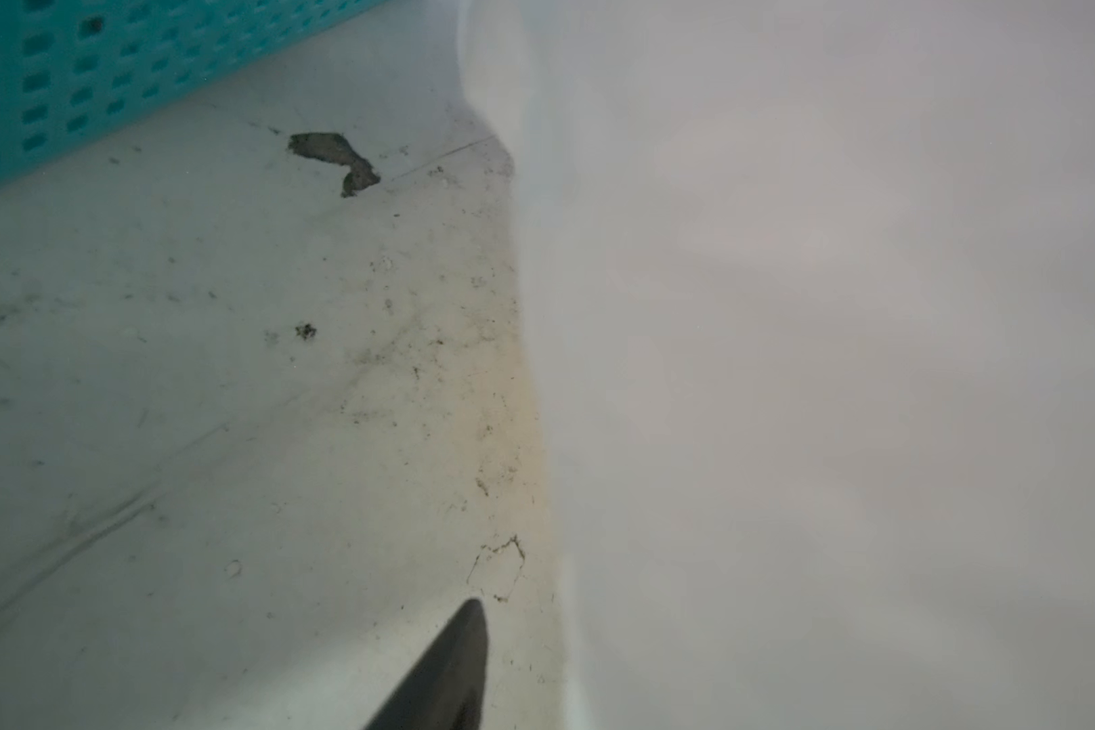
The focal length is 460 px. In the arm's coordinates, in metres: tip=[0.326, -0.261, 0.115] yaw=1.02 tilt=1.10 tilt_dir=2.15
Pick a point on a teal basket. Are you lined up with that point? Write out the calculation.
Teal basket: pixel (97, 42)
Going straight down, the gripper lands at: (432, 630)
Error right in the image: about -0.124 m
Error up in the image: about 0.125 m
Image right, in the arm's axes = (cos(yaw), sin(yaw)) = (cos(1.02), sin(1.02)) = (0.523, 0.852)
Image up, in the arm's axes = (-sin(yaw), cos(yaw)) = (-0.852, 0.523)
Move = error right * image right + error up * image up = -0.124 * (0.523, 0.852) + 0.125 * (-0.852, 0.523) = (-0.171, -0.040) m
Goal = tip + move = (0.326, -0.261) + (-0.171, -0.040) = (0.155, -0.301) m
Distance to move = sqrt((-0.171)^2 + (-0.040)^2) = 0.176 m
Lined up (within 0.02 m)? 0.176 >= 0.02, so no
